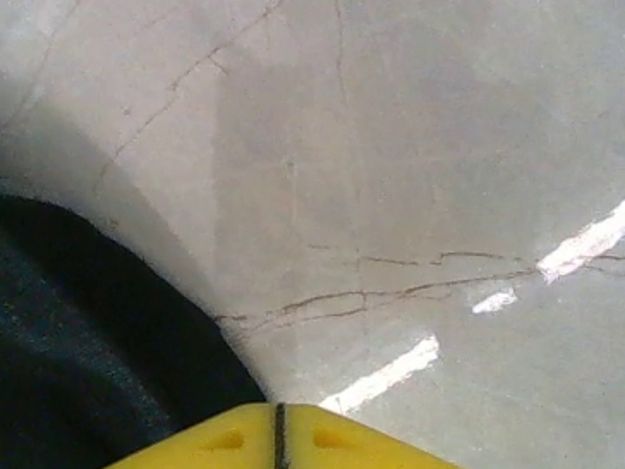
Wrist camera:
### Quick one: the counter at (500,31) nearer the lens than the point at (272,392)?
yep

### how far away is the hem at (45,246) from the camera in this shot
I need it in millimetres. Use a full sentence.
Looking through the camera, the hem at (45,246) is about 105 millimetres away.

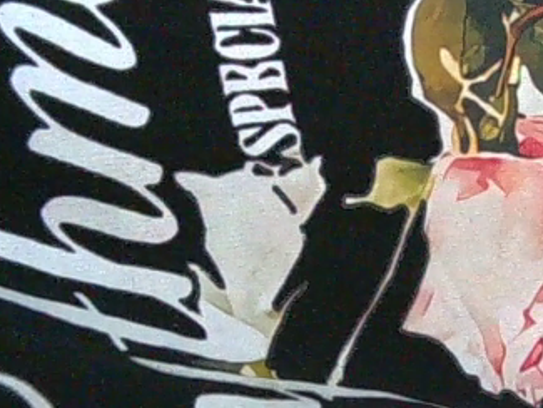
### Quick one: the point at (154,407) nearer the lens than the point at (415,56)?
yep

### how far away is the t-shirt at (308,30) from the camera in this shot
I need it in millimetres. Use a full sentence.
Looking through the camera, the t-shirt at (308,30) is about 109 millimetres away.

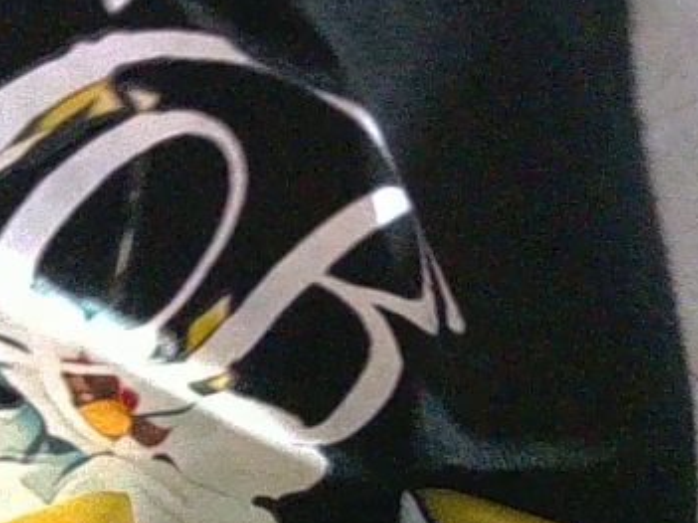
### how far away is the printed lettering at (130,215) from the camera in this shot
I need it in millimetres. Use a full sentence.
Looking through the camera, the printed lettering at (130,215) is about 87 millimetres away.

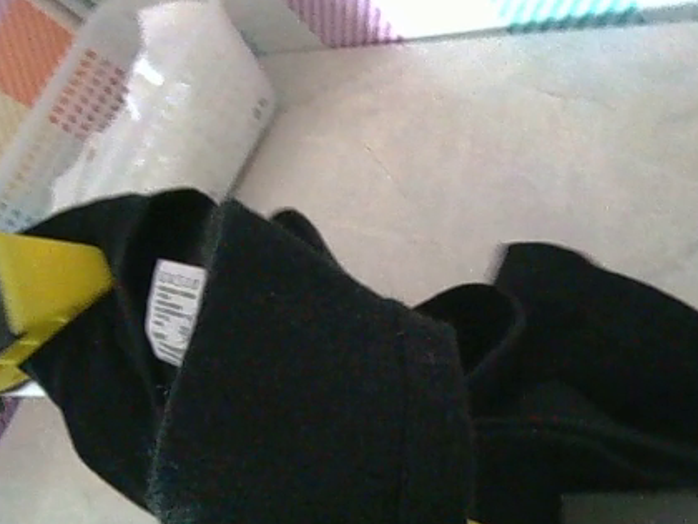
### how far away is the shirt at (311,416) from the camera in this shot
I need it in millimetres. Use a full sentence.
Looking through the camera, the shirt at (311,416) is about 64 millimetres away.

